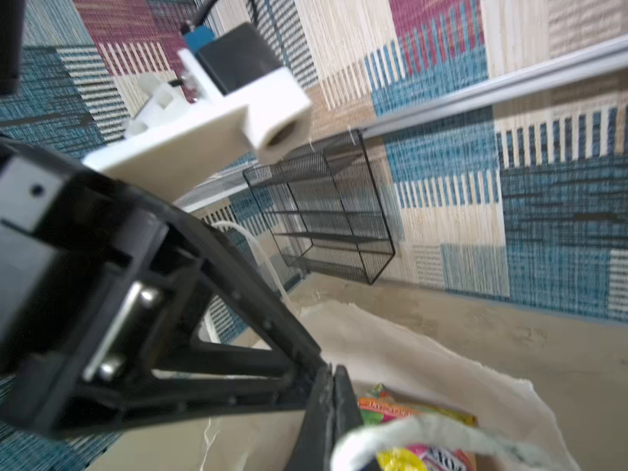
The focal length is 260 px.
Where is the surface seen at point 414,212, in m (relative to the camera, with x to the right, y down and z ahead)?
(0.236, -0.050, 0.604)

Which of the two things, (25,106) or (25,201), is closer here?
(25,201)

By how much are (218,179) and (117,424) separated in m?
0.725

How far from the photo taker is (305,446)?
0.204 ft

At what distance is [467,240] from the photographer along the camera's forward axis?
1.784ft

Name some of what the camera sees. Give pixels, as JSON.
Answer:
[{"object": "cord handle", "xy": [415, 428]}]

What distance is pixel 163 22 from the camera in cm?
68.8

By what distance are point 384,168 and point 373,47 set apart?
0.227 metres

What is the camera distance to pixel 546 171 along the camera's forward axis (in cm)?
40.5

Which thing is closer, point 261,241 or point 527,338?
point 527,338

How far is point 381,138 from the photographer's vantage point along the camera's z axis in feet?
1.894

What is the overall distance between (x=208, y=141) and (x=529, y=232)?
556mm

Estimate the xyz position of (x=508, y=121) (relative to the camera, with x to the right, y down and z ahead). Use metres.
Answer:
(0.318, -0.175, 0.410)

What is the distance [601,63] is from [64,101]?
0.895 metres

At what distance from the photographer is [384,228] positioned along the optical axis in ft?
2.153

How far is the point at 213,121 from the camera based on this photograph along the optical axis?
0.106m

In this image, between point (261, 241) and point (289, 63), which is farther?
point (261, 241)

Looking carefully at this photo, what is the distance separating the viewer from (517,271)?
1.638 ft
